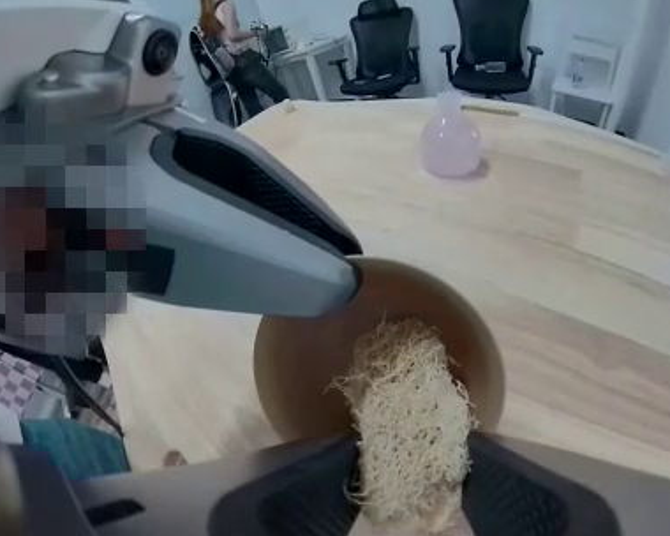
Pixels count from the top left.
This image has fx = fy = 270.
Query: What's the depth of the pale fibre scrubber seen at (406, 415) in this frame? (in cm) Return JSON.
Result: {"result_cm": 9.4}
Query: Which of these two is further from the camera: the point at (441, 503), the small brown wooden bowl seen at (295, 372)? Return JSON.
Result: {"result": "small brown wooden bowl seen at (295, 372)"}
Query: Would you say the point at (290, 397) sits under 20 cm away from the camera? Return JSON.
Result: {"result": true}
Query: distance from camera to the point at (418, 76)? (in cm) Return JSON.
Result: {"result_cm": 185.8}
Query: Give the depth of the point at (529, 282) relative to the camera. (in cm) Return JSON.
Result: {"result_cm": 18.4}
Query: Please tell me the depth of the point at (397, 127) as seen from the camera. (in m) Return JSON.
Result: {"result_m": 0.452}
